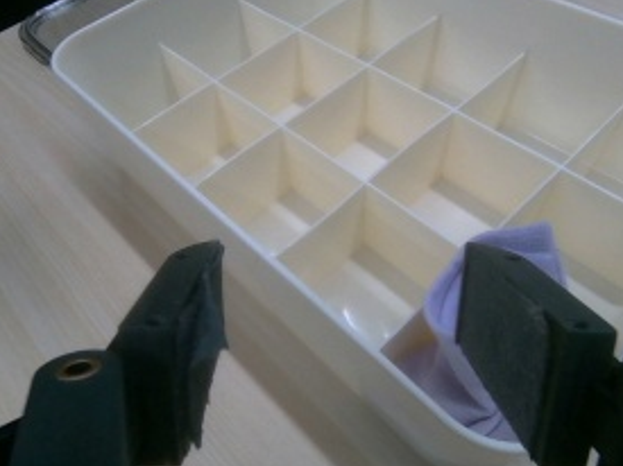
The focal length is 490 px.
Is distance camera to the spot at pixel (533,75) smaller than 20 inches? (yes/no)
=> yes
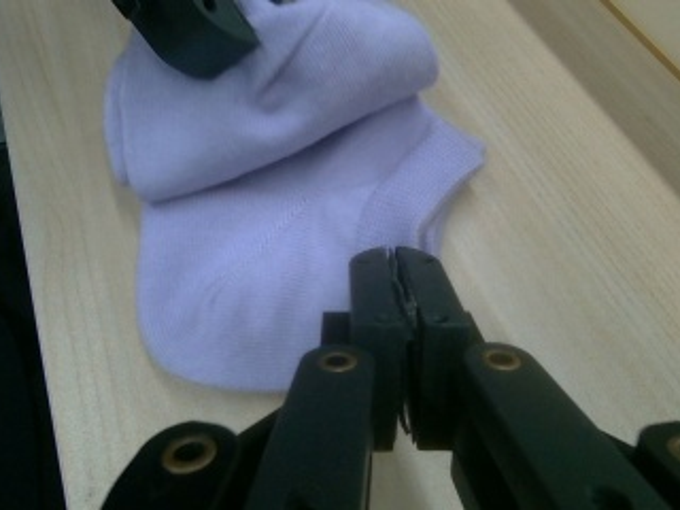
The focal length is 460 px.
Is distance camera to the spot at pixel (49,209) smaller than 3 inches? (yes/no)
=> no
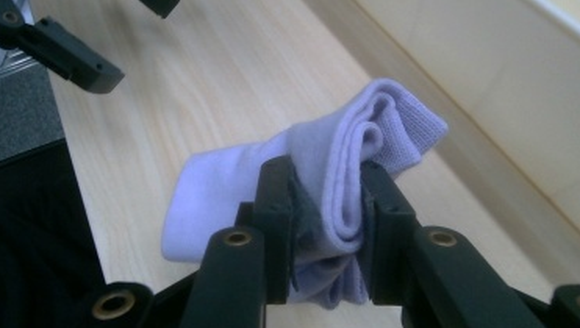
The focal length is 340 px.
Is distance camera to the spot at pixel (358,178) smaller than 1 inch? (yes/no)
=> no
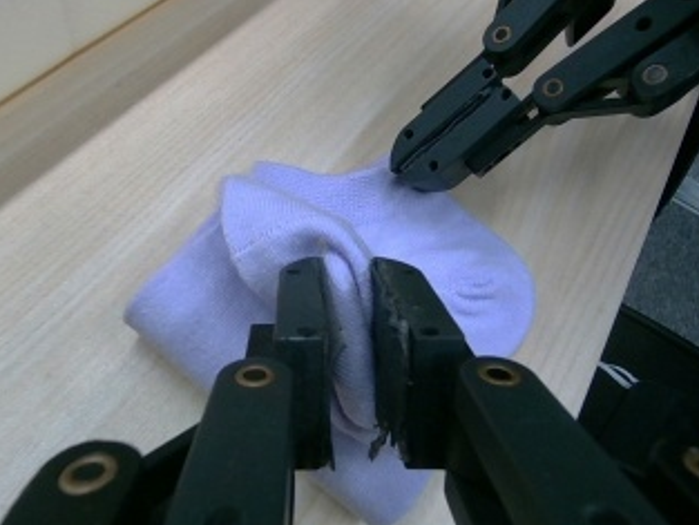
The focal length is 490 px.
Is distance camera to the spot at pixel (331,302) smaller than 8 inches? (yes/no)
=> yes
